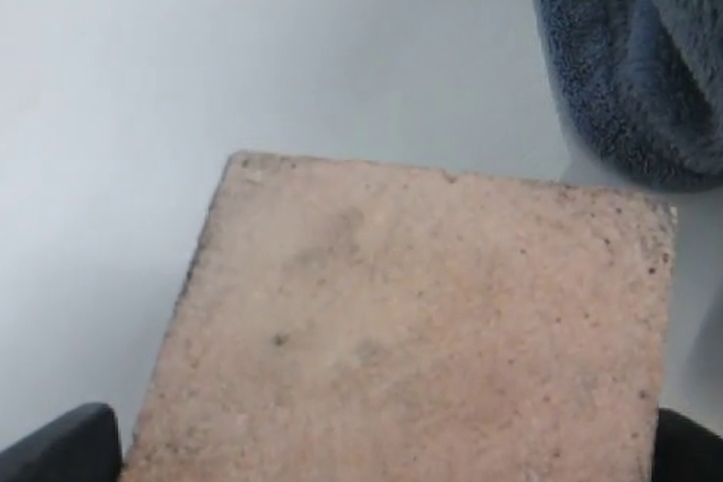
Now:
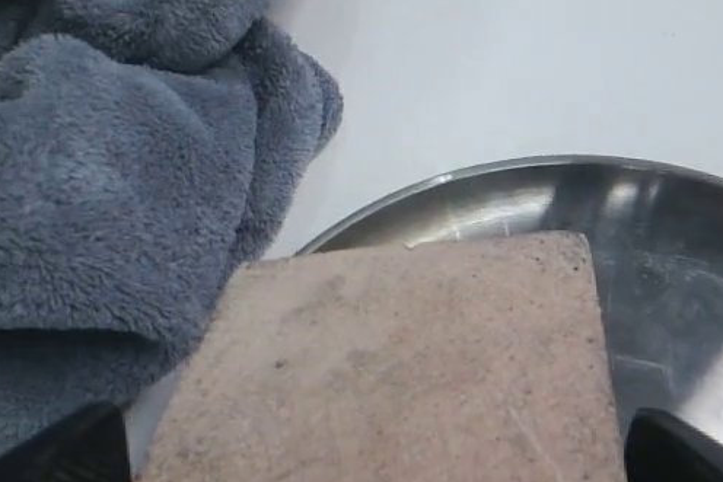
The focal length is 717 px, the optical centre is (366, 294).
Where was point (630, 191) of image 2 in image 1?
out of view
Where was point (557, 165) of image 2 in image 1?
out of view
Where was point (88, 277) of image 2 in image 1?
out of view
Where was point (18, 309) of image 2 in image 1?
out of view
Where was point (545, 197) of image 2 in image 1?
out of view
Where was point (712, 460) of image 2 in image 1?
on the gripper
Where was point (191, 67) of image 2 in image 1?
out of view
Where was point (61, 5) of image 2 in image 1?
out of view
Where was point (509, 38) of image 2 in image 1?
out of view
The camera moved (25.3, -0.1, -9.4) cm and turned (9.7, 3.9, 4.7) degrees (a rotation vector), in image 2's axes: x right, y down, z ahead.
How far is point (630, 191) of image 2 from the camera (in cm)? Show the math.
In image 1: out of view, so can't triangulate
Depth: about 25.0 cm
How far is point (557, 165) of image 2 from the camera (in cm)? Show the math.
In image 1: out of view, so can't triangulate
Depth: about 25.3 cm
